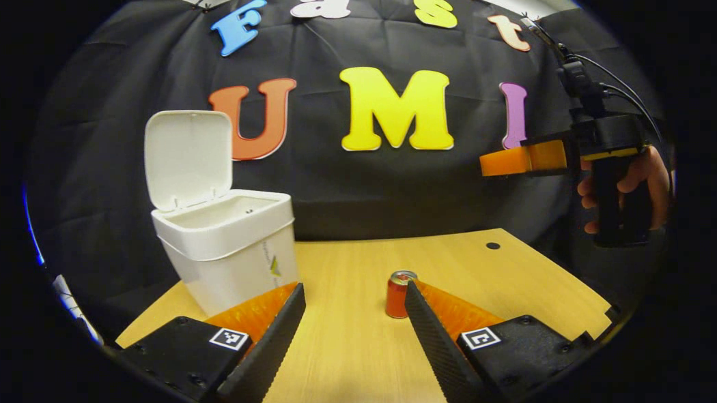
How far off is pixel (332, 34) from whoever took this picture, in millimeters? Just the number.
520
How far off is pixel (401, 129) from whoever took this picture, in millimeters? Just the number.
596
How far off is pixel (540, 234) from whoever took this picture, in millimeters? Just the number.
730
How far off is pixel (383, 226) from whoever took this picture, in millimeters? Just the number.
711
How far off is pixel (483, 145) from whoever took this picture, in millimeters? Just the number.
605
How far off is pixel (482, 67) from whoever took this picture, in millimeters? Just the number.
542
